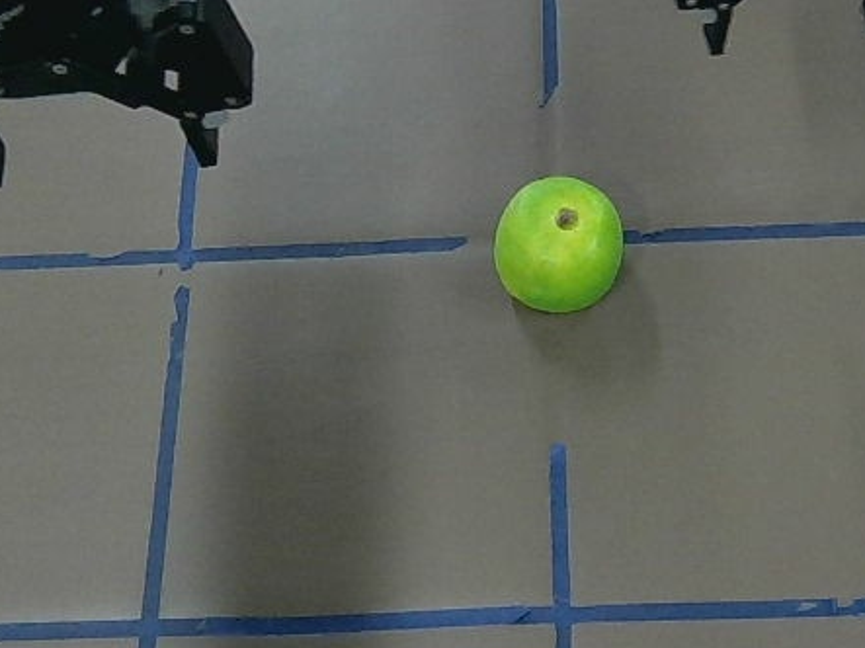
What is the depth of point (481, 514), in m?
0.810
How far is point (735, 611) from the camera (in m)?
0.777
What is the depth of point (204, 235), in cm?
90.2
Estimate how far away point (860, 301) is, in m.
0.861
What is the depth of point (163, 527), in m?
0.824
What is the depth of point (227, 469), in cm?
83.1
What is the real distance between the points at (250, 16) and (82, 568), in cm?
39.9
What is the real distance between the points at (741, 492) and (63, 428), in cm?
41.9
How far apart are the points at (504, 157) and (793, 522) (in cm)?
30.2
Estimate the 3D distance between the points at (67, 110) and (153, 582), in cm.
34.1
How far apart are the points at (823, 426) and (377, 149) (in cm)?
34.2
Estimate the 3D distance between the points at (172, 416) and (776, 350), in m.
0.376
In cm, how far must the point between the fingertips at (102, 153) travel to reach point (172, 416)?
30.0
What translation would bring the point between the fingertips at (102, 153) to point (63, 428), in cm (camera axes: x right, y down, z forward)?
-10.6, 15.1, 26.3
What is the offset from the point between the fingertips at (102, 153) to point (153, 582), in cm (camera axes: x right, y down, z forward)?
-3.8, 23.7, 22.0
